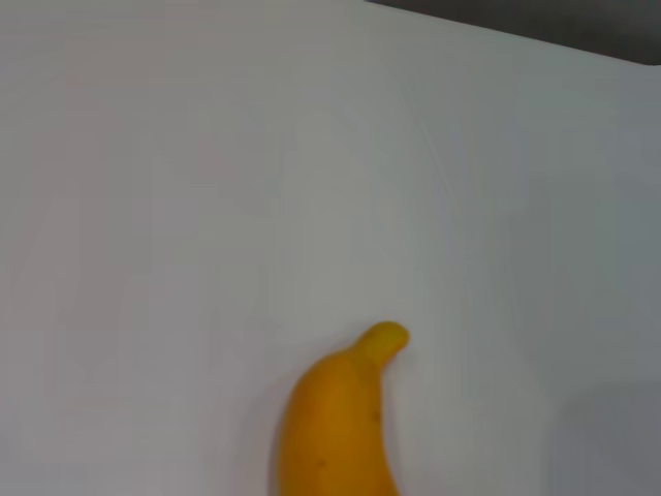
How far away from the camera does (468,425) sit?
0.25 m

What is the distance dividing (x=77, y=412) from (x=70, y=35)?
213 millimetres

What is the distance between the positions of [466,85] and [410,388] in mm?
231

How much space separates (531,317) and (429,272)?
0.05m

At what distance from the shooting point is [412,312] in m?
0.28

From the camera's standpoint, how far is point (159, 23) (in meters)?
0.36

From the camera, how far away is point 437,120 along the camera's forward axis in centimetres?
37.4

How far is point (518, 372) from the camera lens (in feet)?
0.89

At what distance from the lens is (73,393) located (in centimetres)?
21.5

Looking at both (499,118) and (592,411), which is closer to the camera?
(592,411)

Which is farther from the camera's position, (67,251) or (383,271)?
(383,271)

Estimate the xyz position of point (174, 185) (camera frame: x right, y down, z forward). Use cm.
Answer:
(-6.8, -3.0, 28.5)

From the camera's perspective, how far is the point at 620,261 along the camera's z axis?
0.34 m

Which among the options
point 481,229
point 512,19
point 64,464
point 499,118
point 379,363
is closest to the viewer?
point 64,464

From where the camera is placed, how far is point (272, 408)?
230mm

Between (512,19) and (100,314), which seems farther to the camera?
(512,19)

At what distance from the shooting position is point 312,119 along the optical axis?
0.34 metres

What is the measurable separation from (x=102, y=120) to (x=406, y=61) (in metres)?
0.20

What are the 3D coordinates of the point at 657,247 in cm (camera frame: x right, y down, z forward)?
(18.6, -0.2, 35.4)

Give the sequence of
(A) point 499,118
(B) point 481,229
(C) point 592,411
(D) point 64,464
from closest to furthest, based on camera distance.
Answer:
(D) point 64,464 < (C) point 592,411 < (B) point 481,229 < (A) point 499,118

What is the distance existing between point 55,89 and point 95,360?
0.491 ft

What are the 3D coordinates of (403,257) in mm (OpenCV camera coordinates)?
(38, 3, 296)
